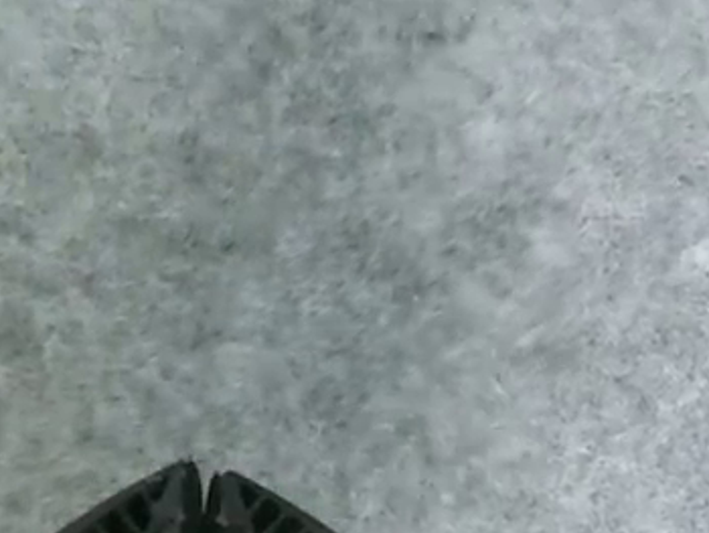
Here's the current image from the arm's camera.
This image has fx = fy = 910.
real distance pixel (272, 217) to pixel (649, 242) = 0.07 m
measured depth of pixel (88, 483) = 0.15 m
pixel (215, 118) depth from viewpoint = 0.16 m
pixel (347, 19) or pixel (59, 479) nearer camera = pixel (59, 479)
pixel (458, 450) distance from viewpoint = 0.16 m
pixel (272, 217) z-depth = 0.16 m
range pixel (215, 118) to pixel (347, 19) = 0.03 m
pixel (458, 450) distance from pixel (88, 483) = 0.07 m
